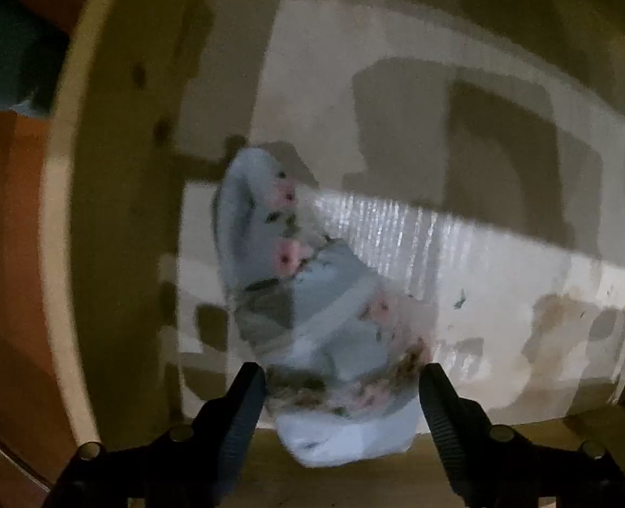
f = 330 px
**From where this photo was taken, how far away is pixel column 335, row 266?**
114 millimetres

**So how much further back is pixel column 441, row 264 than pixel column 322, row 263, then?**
25 millimetres

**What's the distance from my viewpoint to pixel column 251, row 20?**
113 millimetres

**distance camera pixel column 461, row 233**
136 millimetres

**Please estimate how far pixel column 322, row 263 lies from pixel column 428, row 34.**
111 millimetres

